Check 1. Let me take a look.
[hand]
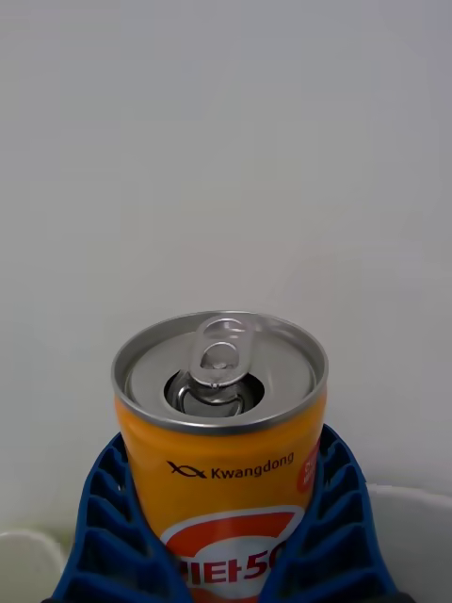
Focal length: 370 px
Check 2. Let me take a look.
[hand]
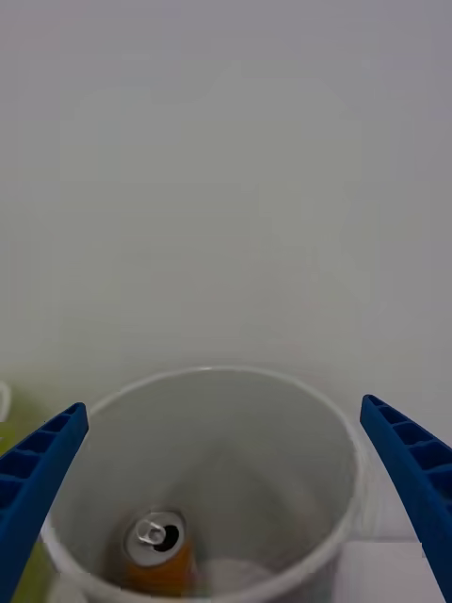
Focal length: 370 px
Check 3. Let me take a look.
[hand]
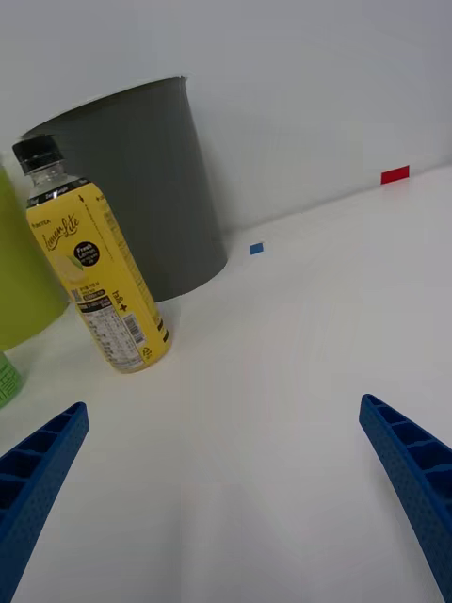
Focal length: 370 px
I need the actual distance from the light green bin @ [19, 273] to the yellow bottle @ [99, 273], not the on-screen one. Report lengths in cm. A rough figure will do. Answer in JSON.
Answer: {"result_cm": 26}
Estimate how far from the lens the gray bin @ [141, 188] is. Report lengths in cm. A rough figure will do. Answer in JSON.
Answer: {"result_cm": 40}
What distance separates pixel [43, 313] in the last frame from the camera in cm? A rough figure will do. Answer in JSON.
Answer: {"result_cm": 53}
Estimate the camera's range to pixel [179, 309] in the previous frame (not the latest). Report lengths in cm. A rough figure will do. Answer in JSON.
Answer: {"result_cm": 33}
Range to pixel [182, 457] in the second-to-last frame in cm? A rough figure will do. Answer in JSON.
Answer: {"result_cm": 34}
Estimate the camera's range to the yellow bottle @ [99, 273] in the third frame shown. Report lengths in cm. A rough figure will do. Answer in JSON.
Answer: {"result_cm": 30}
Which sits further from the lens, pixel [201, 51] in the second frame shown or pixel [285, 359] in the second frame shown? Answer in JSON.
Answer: {"result": "pixel [285, 359] in the second frame shown"}
